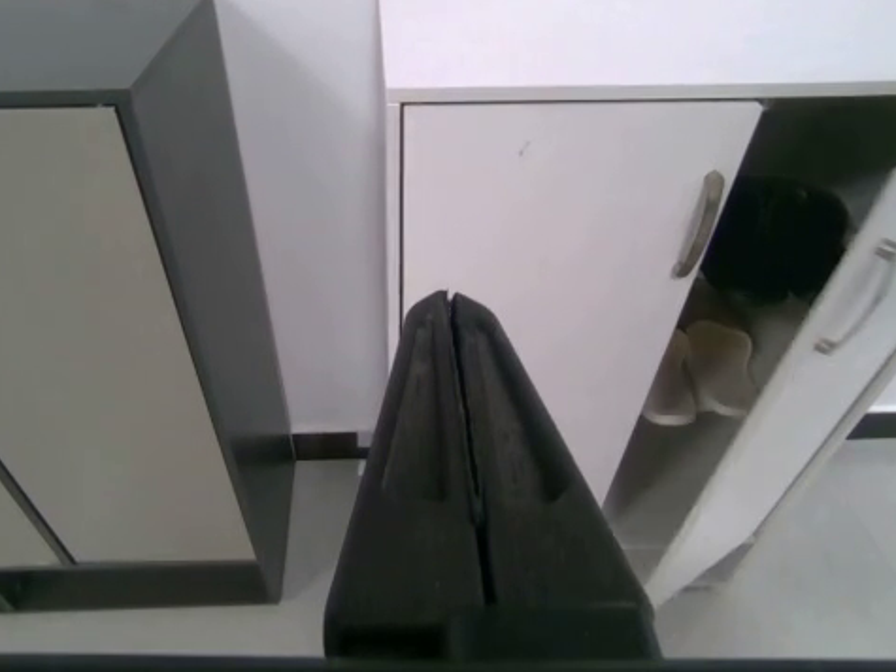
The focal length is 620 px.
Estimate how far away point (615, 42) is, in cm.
47.7
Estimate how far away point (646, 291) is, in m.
0.532
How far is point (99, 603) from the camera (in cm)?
90.7
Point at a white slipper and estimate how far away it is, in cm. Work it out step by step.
Pixel: (723, 344)
Edges: (689, 369), (747, 369)
Size in the image = 747 - 689 = 58 px
Physical size ~ 6.9 cm
Depth = focal length * physical size / size in the image = 620 * 6.9 / 58 = 73.8 cm
